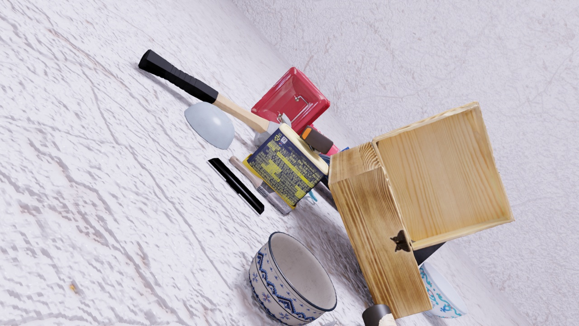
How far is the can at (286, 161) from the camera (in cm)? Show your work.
Endpoints: (263, 142), (311, 190)
Physical span ≈ 13.1 cm
Apparent span = √((311 − 263)² + (190 − 142)²) = 68 px
Focal length ≈ 420 px
Depth = focal length × physical span / apparent span = 420 × 13.1 / 68 = 80.9 cm
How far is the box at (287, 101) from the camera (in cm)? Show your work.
Endpoints: (259, 116), (302, 72)
Physical span ≈ 15.2 cm
Apparent span = √((302 − 259)² + (116 − 72)²) = 62 px
Depth = focal length × physical span / apparent span = 420 × 15.2 / 62 = 103.0 cm
